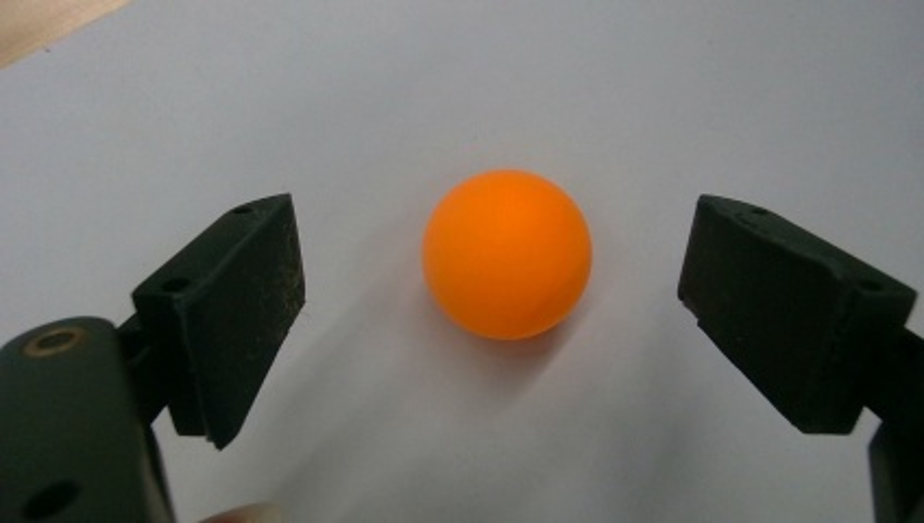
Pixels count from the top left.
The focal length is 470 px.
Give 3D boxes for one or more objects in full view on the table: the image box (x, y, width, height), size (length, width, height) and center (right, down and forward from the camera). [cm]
orange ball: [423, 170, 170, 170]; [3.4, 3.2, 3.8]; [0.9, 0.3, 11.0] cm

